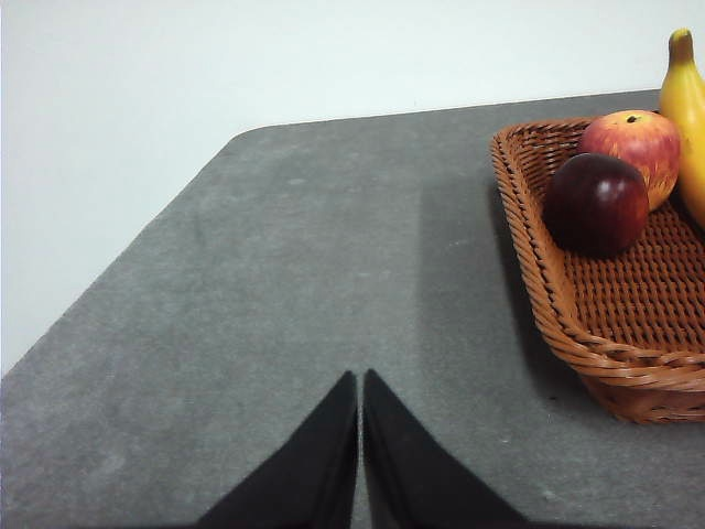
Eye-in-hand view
| the wicker basket seen at 573,320 z-depth (inches) | 9 |
| the spot at pixel 500,511 depth from viewpoint (inches) | 3 |
| the spot at pixel 400,449-the spot at pixel 551,269 closer to camera | spot at pixel 400,449 |
| camera depth of the spot at pixel 2,298 (inches) | 36 |
| the spot at pixel 100,75 camera depth (inches) | 28 |
